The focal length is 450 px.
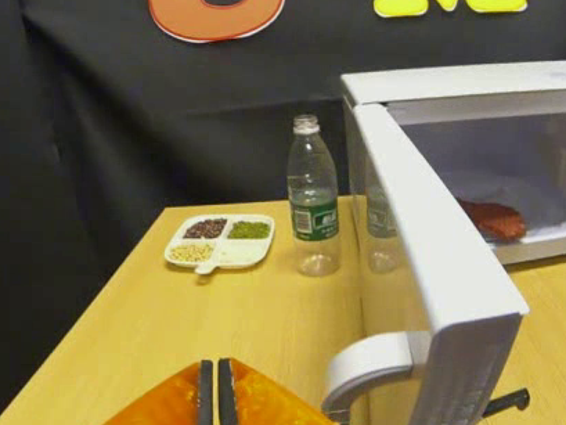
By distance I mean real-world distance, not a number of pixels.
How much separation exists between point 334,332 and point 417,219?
30.6 centimetres

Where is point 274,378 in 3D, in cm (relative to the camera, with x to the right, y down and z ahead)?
(-0.4, 17.3, 38.1)

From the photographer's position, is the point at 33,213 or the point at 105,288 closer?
the point at 105,288

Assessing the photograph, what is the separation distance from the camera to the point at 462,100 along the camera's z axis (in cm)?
38.4

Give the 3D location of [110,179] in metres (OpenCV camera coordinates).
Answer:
(-0.345, -0.072, 0.834)

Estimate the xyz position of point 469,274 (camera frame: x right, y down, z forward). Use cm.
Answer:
(5.8, 2.2, 12.7)

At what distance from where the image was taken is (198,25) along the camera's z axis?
2.418ft

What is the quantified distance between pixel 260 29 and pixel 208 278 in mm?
518

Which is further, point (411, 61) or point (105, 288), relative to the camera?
point (411, 61)

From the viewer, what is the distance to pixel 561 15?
0.72 metres

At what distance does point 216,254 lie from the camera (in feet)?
1.96

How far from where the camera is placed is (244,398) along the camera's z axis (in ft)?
0.39

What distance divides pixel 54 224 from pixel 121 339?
0.47 m

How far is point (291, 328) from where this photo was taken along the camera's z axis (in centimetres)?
45.4

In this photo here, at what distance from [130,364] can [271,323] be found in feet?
0.51

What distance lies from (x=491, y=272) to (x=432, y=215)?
4.7 cm

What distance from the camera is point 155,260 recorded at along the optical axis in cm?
60.7

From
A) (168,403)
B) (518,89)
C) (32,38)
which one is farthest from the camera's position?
(32,38)

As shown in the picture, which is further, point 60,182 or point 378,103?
point 60,182

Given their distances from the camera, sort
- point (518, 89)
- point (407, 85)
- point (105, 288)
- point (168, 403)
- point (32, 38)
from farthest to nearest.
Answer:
point (32, 38) > point (105, 288) > point (407, 85) > point (518, 89) > point (168, 403)

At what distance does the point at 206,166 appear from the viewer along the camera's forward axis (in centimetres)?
82.9

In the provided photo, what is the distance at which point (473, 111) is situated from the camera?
1.272ft

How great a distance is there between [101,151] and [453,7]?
2.546ft
